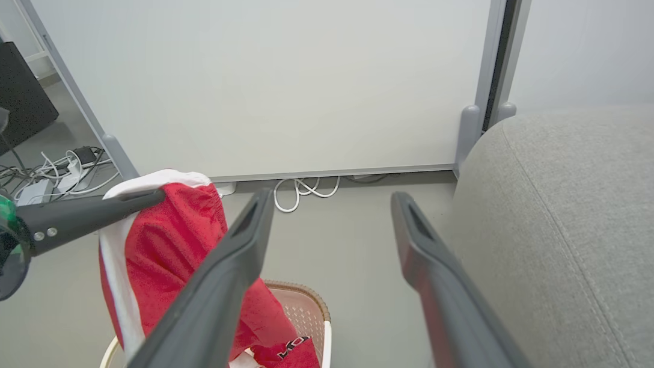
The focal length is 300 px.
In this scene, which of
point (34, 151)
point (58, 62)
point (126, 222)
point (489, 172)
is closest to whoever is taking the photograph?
point (126, 222)

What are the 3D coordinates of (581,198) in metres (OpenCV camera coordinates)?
(0.235, 0.014, 0.258)

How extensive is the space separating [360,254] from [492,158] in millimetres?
383

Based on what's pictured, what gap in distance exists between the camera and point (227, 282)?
7.2 centimetres

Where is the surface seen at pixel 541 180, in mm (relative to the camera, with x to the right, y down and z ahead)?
(226, -4, 300)

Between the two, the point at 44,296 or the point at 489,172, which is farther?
the point at 44,296

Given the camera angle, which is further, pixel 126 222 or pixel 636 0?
pixel 636 0

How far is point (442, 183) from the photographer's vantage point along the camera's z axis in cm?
83.7

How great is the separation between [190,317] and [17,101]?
2.335 metres

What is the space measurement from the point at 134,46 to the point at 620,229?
871 millimetres

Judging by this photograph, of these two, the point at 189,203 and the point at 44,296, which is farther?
the point at 44,296

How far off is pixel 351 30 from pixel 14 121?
2013 millimetres

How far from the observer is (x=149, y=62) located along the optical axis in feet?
2.225

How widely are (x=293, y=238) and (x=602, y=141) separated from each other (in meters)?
0.619

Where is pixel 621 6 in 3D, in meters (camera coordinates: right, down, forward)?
(0.557, -0.337, 0.507)

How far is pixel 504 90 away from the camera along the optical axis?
0.640 m

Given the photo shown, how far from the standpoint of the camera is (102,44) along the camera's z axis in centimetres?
66.1

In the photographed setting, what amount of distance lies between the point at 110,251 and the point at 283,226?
0.586 meters

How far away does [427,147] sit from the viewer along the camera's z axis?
0.748 meters

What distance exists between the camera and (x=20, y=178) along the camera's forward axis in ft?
3.887

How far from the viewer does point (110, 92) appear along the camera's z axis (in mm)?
736

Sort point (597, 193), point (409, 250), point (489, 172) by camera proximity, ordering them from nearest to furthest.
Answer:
point (409, 250) < point (597, 193) < point (489, 172)

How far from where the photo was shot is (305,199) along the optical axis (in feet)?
2.822
